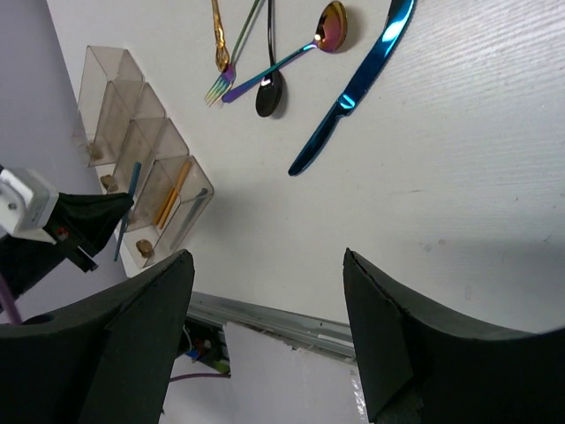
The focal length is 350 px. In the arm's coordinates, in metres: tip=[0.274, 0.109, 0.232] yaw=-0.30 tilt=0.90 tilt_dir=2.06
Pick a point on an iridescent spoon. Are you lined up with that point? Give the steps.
Iridescent spoon: at (330, 34)
Where the gripper would land if lowered straight down: (441, 182)
Error right in the image ≈ -0.109 m
Error up in the image ≈ 0.128 m
Image right, in the arm's axes = (cos(yaw), sin(yaw)) = (cos(-0.30), sin(-0.30)) = (0.955, -0.296)
Image up, in the arm's axes = (-sin(yaw), cos(yaw)) = (0.296, 0.955)
Move = error right × image right + error up × image up = -0.109 × (0.955, -0.296) + 0.128 × (0.296, 0.955) = (-0.066, 0.155) m
Goal = tip + move = (0.274, 0.109) + (-0.066, 0.155) = (0.208, 0.264) m
Length of the move = √((-0.066)² + 0.155²) = 0.168 m
Lined up (within 0.02 m)? 0.168 ≥ 0.02, so no
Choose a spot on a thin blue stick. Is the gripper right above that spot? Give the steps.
Thin blue stick: at (136, 165)
Where the gripper would land if lowered straight down: (441, 182)
Error right in the image ≈ -0.351 m
Error up in the image ≈ -0.011 m, ignoring height (the point only appears above the landing spot because of the viewpoint)
Image right, in the arm's axes = (cos(yaw), sin(yaw)) = (cos(-0.30), sin(-0.30)) = (0.955, -0.296)
Image up, in the arm's axes = (-sin(yaw), cos(yaw)) = (0.296, 0.955)
Move = error right × image right + error up × image up = -0.351 × (0.955, -0.296) + (-0.011) × (0.296, 0.955) = (-0.338, 0.093) m
Goal = tip + move = (0.274, 0.109) + (-0.338, 0.093) = (-0.064, 0.202) m
Length of the move = √((-0.338)² + 0.093²) = 0.351 m
Lined up (within 0.02 m)? 0.351 ≥ 0.02, so no
